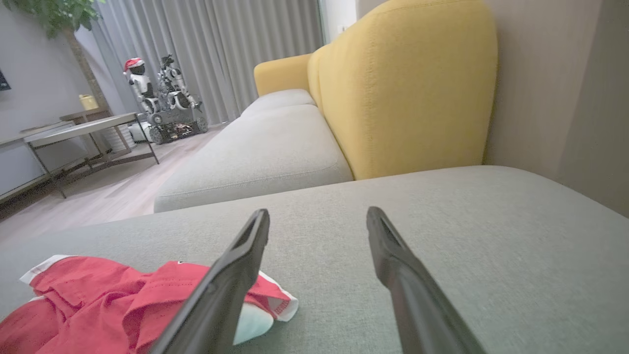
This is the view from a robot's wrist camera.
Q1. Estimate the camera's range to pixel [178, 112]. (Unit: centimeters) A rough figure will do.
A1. 309

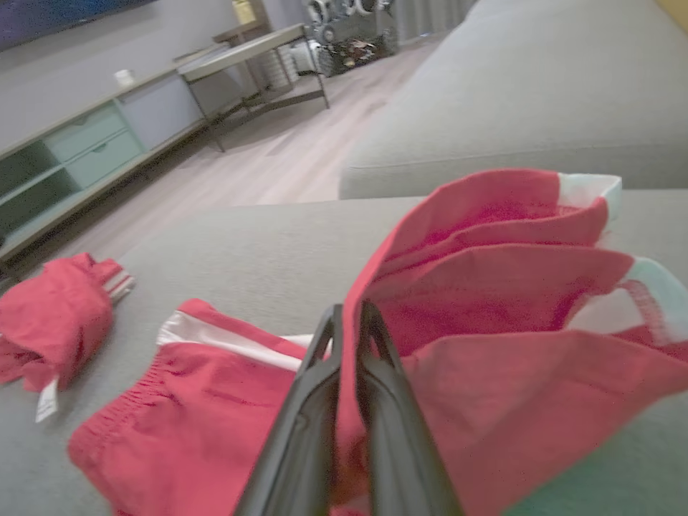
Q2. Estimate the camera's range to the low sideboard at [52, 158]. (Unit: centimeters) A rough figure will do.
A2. 179

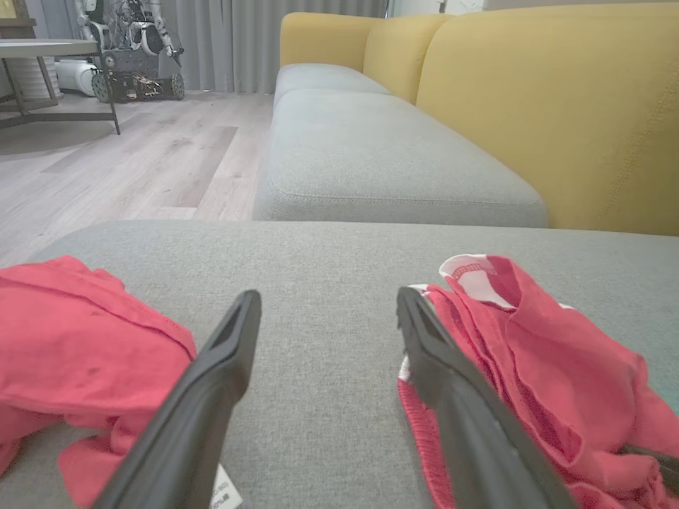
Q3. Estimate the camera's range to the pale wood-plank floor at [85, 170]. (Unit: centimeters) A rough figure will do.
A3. 144

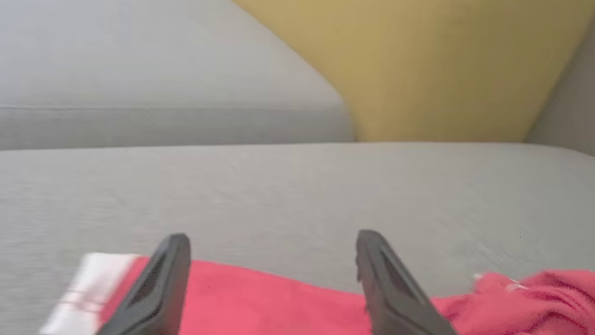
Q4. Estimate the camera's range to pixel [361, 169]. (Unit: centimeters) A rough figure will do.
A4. 39

